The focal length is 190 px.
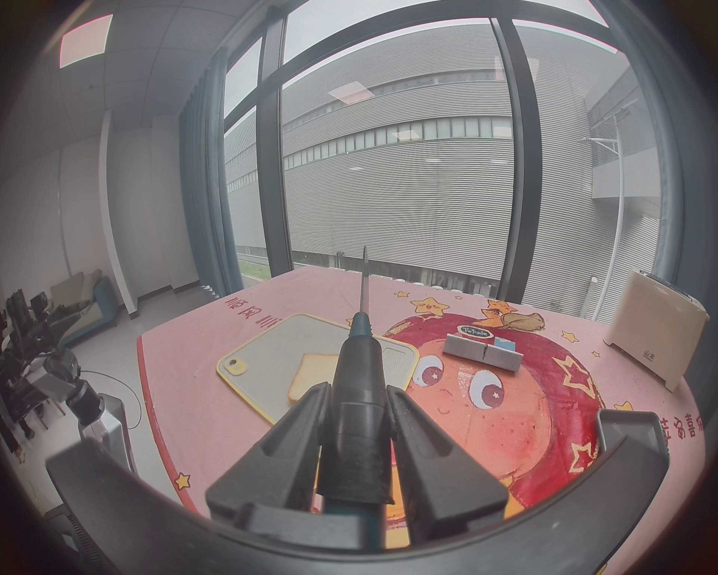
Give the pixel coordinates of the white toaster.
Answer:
(657, 326)

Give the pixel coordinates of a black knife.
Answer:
[365,280]

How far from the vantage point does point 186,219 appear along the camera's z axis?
208.6 cm

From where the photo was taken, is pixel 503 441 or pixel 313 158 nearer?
pixel 503 441

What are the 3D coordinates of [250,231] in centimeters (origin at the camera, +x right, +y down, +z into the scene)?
(-99.4, -51.8, 161.8)

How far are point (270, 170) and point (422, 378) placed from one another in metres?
1.470

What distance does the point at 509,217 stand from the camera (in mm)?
628

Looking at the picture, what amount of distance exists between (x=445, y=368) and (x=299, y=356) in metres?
0.204

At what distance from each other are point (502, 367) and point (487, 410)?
0.254 feet

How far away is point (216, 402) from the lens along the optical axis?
0.597 feet

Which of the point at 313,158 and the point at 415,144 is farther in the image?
the point at 313,158

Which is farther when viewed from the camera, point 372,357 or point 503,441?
point 503,441

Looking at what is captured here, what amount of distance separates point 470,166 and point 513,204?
229mm

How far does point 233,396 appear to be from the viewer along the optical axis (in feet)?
0.640

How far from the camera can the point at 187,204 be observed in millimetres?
1872

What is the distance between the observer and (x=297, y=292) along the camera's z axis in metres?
0.484

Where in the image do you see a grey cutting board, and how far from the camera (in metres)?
[273, 360], 0.254 metres

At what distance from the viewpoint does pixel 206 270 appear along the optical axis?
208.3 cm

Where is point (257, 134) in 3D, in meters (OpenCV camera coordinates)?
(-0.685, -1.040, 1.012)

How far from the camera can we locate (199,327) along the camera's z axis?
0.333 m
